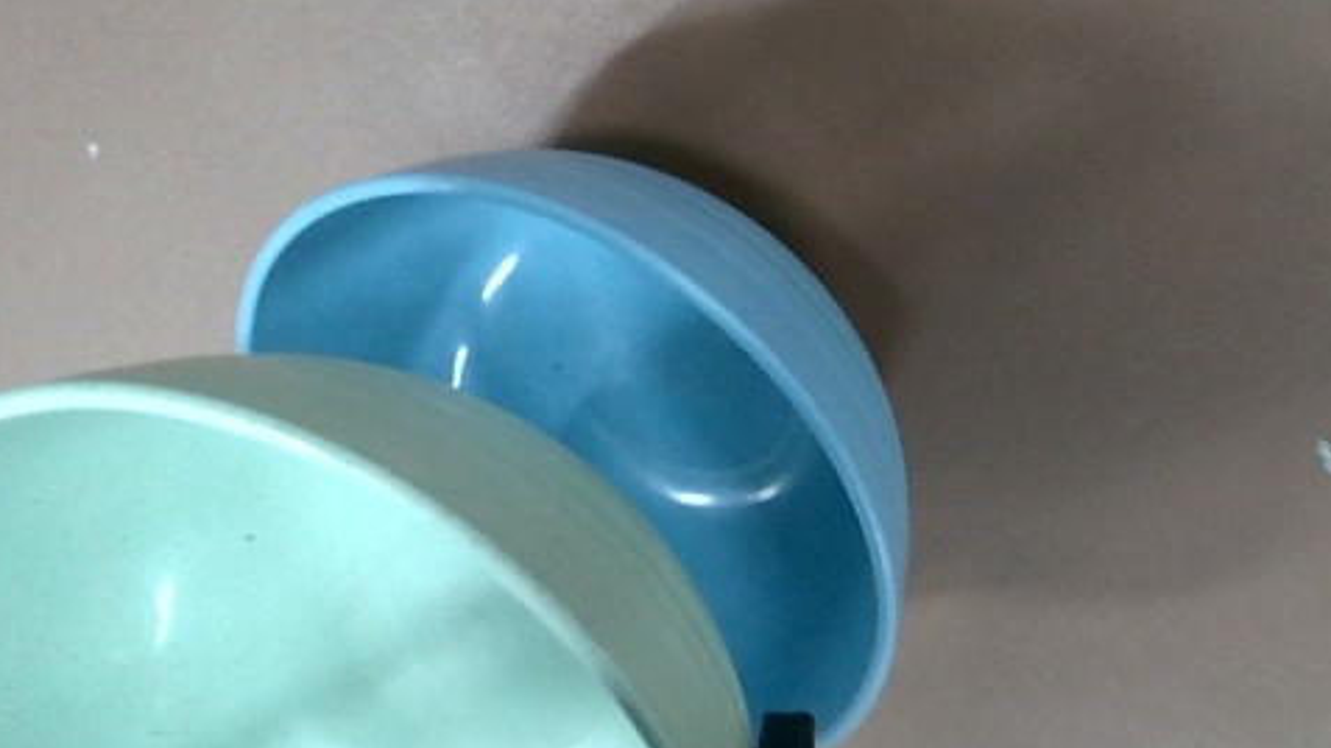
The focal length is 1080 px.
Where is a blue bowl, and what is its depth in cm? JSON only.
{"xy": [623, 406], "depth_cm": 22.4}
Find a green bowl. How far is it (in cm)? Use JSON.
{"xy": [286, 679], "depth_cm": 17.3}
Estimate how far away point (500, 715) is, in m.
0.183
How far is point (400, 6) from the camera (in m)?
0.218
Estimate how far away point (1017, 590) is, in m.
0.238
